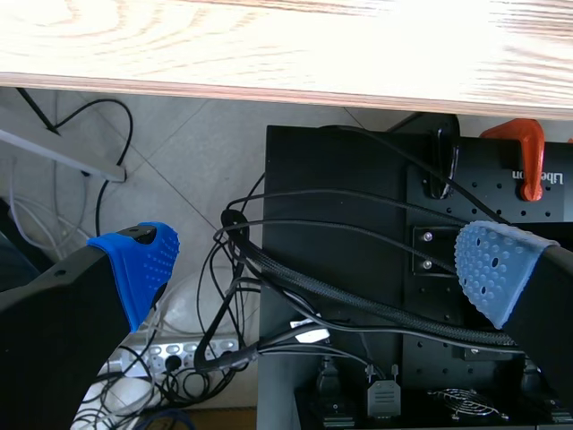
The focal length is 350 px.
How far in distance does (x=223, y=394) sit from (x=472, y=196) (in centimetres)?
75.5

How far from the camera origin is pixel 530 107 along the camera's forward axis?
170 millimetres

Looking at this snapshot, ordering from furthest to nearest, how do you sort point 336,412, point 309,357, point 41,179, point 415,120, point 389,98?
point 41,179, point 415,120, point 309,357, point 336,412, point 389,98

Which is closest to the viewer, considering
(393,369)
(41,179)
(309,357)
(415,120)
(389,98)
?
(389,98)

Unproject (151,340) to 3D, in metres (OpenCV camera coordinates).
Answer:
(-0.323, 0.280, 0.826)

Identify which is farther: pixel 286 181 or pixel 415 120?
pixel 415 120

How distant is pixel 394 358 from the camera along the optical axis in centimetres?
39.1

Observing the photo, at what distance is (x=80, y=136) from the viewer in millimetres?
850

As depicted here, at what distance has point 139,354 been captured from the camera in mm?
807

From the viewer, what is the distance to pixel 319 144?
383 millimetres

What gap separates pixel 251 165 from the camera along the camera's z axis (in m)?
0.875

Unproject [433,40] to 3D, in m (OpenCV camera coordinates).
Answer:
(0.069, -0.086, 0.165)

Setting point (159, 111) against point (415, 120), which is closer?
point (415, 120)

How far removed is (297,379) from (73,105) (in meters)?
0.847

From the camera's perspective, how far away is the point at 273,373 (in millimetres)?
381

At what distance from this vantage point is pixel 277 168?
381 mm

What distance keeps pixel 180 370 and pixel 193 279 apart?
212mm

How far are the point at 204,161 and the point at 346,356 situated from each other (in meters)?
0.650

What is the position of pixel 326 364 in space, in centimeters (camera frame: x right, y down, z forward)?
(3.9, 14.6, 36.0)

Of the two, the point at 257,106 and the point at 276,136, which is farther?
the point at 257,106

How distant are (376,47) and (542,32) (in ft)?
0.276

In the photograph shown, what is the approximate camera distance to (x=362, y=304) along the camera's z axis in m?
0.354
